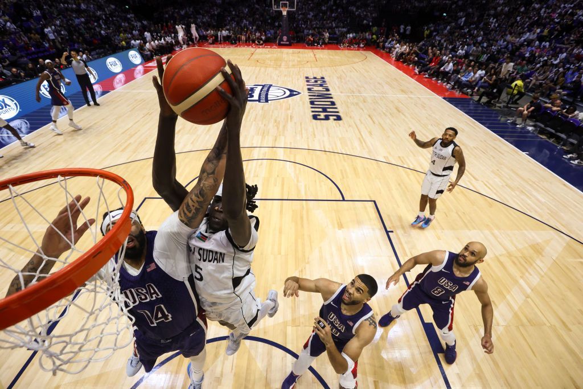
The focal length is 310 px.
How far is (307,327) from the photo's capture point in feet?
11.4

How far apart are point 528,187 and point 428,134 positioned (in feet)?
9.29

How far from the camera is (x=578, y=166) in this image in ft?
23.6

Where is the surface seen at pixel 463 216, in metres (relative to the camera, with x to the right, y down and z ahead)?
(2.92, 0.37, 5.33)

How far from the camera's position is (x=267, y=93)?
1152 centimetres

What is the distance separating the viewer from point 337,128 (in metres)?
8.64

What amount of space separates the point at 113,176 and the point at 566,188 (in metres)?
7.92

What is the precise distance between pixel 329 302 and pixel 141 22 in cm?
3028

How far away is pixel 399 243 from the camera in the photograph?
4.67m

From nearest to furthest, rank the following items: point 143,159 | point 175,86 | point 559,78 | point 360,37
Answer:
point 175,86 → point 143,159 → point 559,78 → point 360,37

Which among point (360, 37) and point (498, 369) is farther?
point (360, 37)

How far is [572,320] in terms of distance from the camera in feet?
12.0

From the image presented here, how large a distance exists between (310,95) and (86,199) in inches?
414

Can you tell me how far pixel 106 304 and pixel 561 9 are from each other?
22.6m

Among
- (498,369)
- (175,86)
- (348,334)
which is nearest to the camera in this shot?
(175,86)

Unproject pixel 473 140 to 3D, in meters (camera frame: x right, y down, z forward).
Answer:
(4.80, -1.41, 8.23)

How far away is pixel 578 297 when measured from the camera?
3957 millimetres

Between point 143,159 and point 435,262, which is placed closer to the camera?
point 435,262

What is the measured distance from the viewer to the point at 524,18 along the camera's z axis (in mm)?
17328

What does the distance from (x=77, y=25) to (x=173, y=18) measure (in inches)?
391

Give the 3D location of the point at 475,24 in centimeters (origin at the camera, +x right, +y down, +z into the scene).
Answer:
(1230, -1133, 2091)

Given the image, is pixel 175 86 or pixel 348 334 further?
pixel 348 334

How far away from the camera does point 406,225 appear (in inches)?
199
